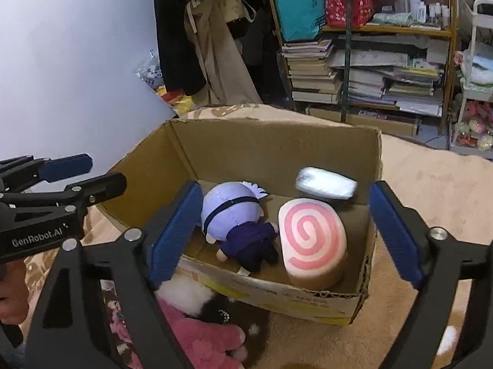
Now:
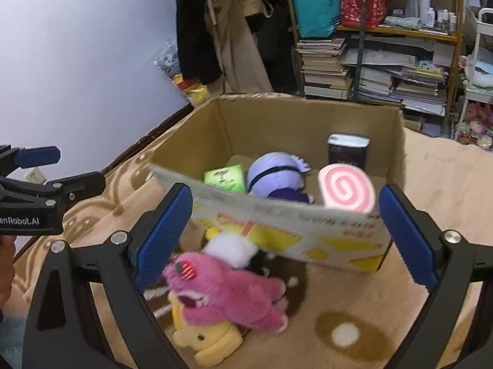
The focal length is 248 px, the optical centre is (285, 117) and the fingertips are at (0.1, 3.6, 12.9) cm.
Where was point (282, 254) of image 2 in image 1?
[242, 300]
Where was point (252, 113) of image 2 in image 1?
[210, 136]
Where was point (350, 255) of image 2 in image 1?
[312, 314]
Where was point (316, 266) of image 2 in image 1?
[279, 316]
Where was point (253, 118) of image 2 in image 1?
[210, 141]
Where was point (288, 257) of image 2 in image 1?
[249, 303]
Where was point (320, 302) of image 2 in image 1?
[283, 353]
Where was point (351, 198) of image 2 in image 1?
[314, 246]
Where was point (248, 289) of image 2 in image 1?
[193, 344]
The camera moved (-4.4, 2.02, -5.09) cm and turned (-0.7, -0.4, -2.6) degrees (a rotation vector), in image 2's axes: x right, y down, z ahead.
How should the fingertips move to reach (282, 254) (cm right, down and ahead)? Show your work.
In image 1: (242, 300)
Lens distortion: too large to triangulate
Depth ≈ 23.1 cm
Right of the camera ≈ -0.4 cm
Down from the camera ≈ 14.4 cm
From the fingertips = (right, down, depth) - fingertips = (-0.4, 14.4, 23.1) - (0.1, 3.6, 12.9) = (-0.5, 10.8, 10.2) cm
Between the fingers? no
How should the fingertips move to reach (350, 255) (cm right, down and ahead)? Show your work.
In image 1: (312, 314)
Lens distortion: too large to triangulate
Depth ≈ 19.1 cm
Right of the camera ≈ 5.8 cm
Down from the camera ≈ 12.4 cm
From the fingertips = (right, down, depth) - fingertips = (5.8, 12.4, 19.1) - (0.1, 3.6, 12.9) = (5.7, 8.8, 6.2) cm
Between the fingers? no
